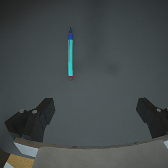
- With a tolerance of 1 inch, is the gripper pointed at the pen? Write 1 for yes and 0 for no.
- 0
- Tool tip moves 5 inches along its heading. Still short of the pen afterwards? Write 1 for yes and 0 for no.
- 0
